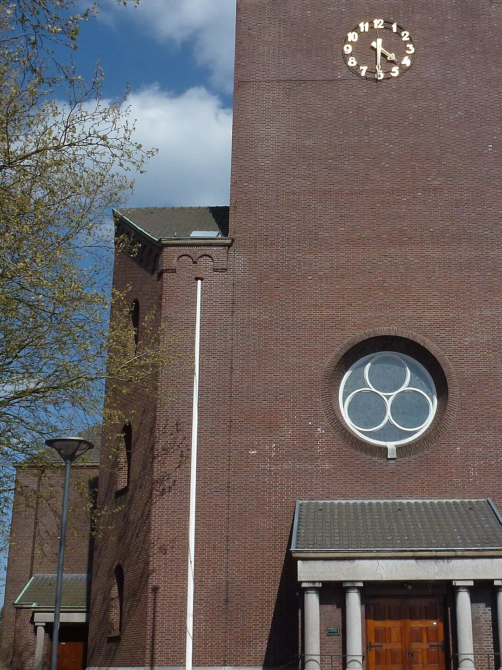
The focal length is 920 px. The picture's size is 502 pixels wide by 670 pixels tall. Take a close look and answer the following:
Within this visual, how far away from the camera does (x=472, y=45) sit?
1040 inches

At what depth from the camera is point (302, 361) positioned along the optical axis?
23203 mm

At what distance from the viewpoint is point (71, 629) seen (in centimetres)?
3097

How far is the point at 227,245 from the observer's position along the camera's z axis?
24.5m

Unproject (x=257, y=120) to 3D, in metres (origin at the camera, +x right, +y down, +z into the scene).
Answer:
(0.20, -6.00, 25.91)

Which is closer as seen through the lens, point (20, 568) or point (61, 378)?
point (61, 378)

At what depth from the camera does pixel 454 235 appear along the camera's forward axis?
2418 centimetres

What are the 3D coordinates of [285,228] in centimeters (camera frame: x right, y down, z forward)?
(95, -284, 2462)

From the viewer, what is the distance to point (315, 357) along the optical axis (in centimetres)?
2322

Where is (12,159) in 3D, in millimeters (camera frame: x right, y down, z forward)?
(-3174, -2336, 12533)

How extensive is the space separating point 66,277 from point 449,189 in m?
13.5

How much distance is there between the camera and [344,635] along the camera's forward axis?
1979 centimetres

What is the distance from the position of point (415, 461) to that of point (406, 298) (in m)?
4.26

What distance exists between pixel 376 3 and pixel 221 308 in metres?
10.6

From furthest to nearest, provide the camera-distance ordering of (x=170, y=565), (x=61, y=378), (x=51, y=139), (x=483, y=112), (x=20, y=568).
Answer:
(x=20, y=568), (x=483, y=112), (x=170, y=565), (x=61, y=378), (x=51, y=139)

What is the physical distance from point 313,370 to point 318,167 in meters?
5.87

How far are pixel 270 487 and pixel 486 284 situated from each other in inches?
305

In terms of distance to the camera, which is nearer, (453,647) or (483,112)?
(453,647)

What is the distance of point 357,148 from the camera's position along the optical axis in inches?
996

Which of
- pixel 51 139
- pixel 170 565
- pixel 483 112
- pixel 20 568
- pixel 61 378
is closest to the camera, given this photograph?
pixel 51 139

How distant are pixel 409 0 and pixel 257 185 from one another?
24.8 ft

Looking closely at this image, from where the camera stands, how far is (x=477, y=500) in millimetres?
21757

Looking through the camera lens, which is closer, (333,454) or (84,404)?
(84,404)
